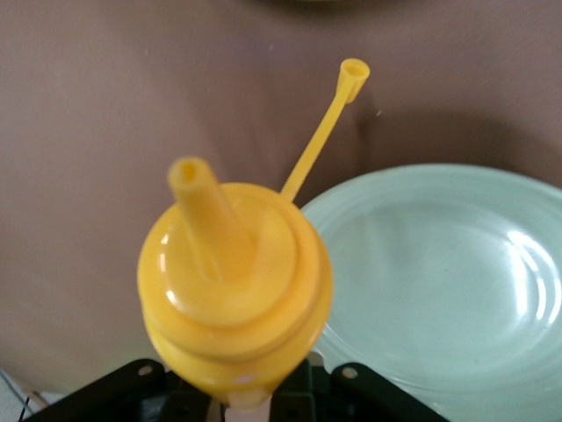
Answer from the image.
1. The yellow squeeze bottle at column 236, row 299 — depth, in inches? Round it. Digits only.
3
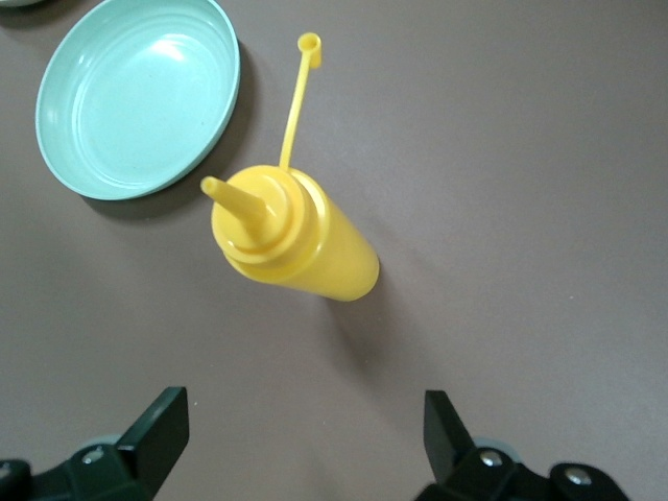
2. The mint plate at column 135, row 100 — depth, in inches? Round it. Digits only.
14
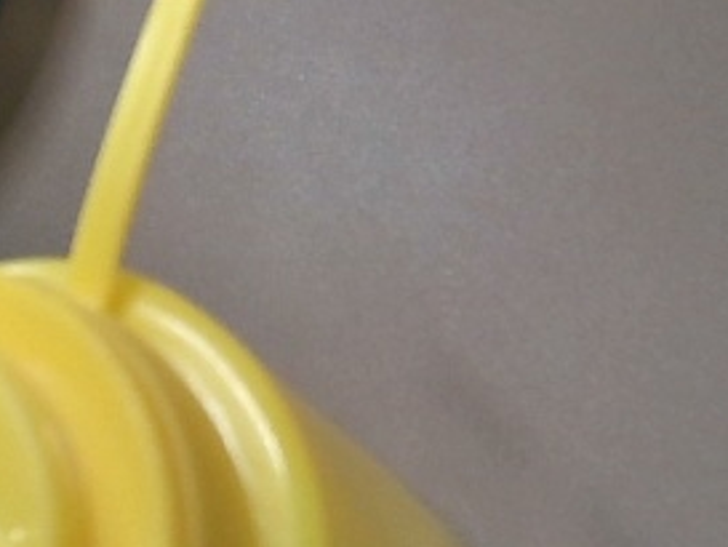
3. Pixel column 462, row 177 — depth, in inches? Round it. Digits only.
9
